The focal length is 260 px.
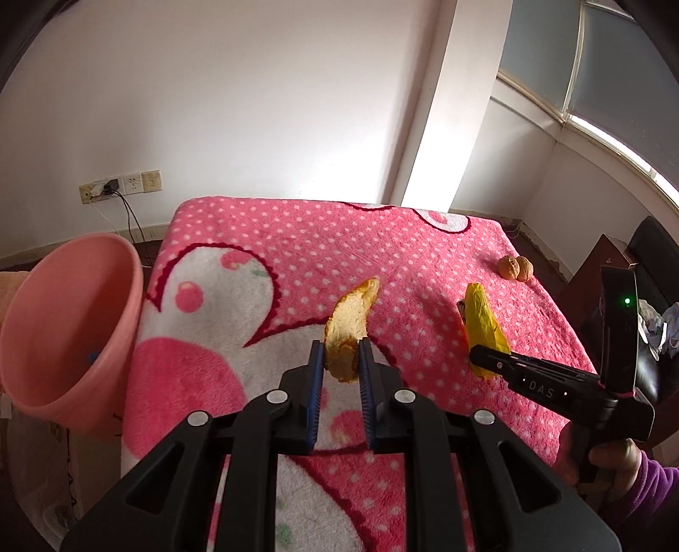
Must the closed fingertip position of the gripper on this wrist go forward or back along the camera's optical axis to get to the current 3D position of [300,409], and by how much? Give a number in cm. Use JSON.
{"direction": "back", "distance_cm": 5.4}

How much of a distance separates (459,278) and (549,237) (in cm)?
180.7

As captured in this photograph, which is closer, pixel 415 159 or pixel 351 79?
pixel 351 79

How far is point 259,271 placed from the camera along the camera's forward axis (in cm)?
25.1

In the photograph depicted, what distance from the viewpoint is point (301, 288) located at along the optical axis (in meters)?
0.247

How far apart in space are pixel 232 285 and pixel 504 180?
5.666 feet

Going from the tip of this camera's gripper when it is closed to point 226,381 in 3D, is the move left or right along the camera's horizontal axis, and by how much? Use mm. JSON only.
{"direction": "left", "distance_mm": 83}

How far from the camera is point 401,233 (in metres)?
0.343

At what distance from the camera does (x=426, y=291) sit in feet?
0.905

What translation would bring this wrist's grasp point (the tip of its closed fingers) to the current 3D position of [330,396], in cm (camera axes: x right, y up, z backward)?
(-0.7, -5.0, -4.6)

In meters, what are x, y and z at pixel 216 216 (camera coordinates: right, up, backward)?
(-0.151, 0.077, -0.285)

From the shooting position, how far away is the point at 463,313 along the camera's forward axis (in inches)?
9.58

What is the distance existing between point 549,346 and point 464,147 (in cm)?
95.6

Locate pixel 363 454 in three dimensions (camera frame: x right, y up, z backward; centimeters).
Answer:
(1.5, -11.7, -14.7)

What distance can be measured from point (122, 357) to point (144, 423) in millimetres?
55

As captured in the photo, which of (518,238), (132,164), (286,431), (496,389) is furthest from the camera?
(518,238)

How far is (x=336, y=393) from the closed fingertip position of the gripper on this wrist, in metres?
0.069

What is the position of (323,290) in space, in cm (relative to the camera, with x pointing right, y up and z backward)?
(-1.7, -1.0, -25.0)

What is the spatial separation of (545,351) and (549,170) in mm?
1872

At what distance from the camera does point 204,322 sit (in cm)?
19.7

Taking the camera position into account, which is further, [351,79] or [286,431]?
[351,79]

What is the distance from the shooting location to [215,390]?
16.0cm

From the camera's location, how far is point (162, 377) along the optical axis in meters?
0.148

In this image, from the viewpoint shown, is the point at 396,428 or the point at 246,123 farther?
the point at 246,123

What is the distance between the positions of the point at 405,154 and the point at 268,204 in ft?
2.799

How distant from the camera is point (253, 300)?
0.226 meters

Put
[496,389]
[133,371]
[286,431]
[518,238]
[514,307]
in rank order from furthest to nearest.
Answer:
[518,238] > [514,307] > [496,389] > [133,371] > [286,431]
